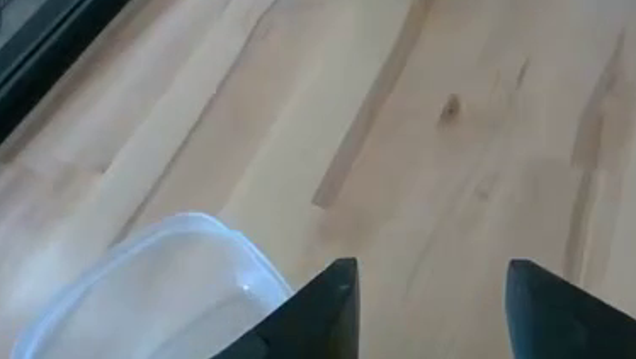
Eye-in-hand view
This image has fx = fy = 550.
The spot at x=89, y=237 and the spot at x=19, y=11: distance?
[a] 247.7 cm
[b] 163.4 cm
[a]
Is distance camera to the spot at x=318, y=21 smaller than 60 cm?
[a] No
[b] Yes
[b]
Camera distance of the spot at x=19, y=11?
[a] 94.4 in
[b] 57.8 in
[a]
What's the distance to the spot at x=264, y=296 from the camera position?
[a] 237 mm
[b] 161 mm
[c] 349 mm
[a]
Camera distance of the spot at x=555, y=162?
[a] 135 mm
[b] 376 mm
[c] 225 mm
[c]
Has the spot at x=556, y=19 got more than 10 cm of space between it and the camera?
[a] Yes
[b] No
[a]
